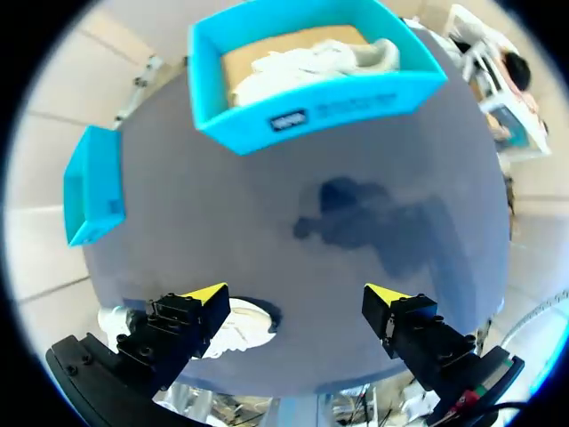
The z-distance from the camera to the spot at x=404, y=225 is 31.1cm.
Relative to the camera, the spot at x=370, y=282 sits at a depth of 32.5cm.
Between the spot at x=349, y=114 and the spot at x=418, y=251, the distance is 28.7cm.
